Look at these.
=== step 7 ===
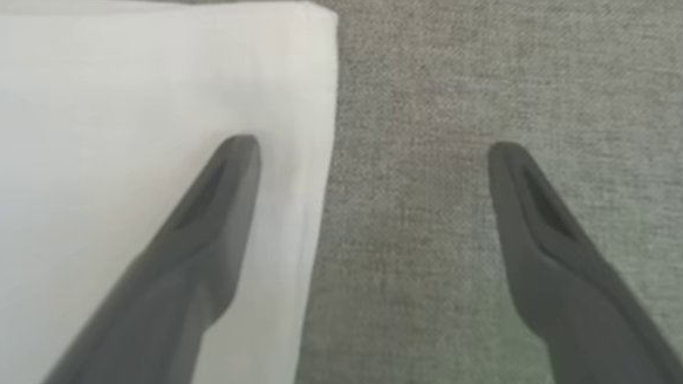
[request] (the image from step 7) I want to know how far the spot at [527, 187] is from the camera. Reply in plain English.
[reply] The camera sees the spot at [527, 187] at a depth of 0.094 metres.
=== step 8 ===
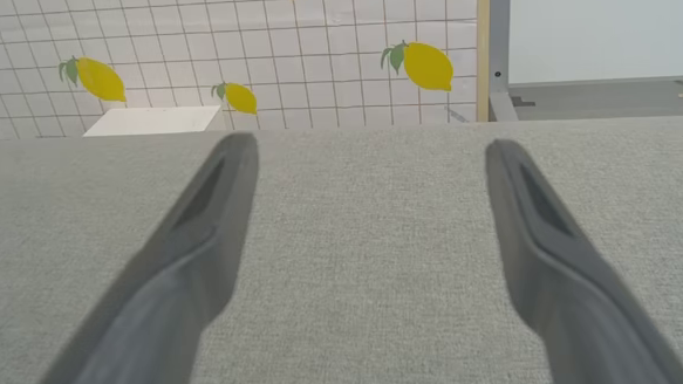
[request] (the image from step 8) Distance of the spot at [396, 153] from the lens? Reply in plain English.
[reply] Looking through the camera, the spot at [396, 153] is about 0.434 metres away.
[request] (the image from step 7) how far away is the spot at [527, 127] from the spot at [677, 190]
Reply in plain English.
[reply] The 3D distance between the spot at [677, 190] and the spot at [527, 127] comes to 0.032 metres.
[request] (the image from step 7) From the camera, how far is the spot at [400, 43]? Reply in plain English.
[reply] The camera depth at the spot at [400, 43] is 0.118 metres.
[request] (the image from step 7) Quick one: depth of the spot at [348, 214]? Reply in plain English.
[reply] The estimated depth of the spot at [348, 214] from the camera is 0.118 metres.
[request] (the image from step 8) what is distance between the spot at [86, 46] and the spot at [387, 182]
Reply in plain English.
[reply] The distance from the spot at [86, 46] to the spot at [387, 182] is 0.821 metres.
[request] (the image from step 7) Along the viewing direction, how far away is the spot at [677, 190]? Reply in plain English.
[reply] From the lens, the spot at [677, 190] is about 0.117 metres away.
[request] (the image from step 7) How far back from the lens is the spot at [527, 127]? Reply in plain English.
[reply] The spot at [527, 127] is at a depth of 0.118 metres.
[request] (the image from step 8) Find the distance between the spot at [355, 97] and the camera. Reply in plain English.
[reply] The camera sees the spot at [355, 97] at a depth of 0.996 metres.
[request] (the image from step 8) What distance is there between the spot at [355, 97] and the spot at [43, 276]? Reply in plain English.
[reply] The spot at [355, 97] and the spot at [43, 276] sit about 0.706 metres from each other.
